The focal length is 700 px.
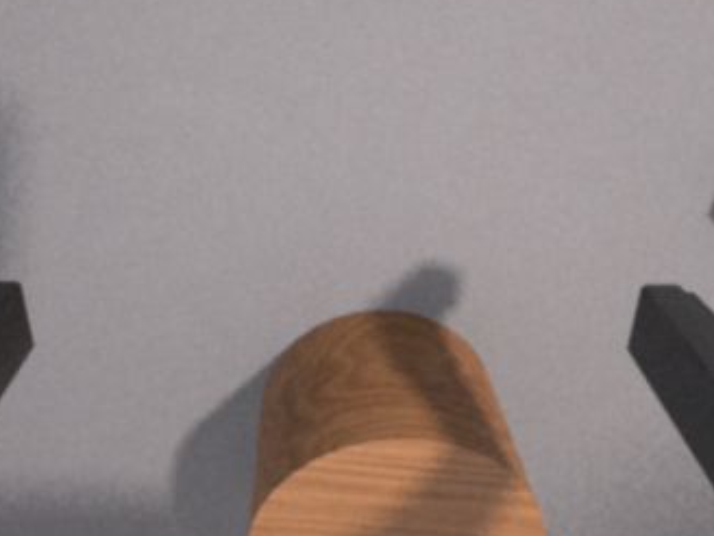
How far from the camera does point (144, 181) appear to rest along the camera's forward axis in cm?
14.9

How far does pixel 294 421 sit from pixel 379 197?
0.167 ft

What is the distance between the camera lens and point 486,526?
0.456 feet

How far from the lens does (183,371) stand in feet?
0.56

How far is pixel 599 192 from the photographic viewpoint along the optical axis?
0.514ft

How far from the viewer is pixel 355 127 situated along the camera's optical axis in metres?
0.15

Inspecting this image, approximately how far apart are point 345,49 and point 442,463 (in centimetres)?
8.2

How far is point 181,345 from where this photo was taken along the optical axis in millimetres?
169

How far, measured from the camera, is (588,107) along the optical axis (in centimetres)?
14.7

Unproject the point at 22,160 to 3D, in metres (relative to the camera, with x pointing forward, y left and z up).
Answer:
(0.145, 0.071, 0.023)

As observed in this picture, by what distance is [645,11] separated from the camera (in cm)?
13.9

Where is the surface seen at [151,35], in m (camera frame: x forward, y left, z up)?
(0.135, 0.041, 0.046)
